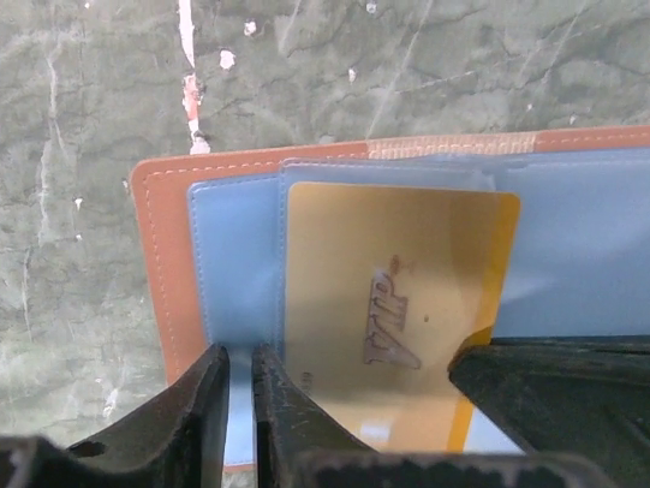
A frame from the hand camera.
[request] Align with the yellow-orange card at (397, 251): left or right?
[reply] right
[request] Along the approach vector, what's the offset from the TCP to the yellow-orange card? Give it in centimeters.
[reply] 1.1 cm
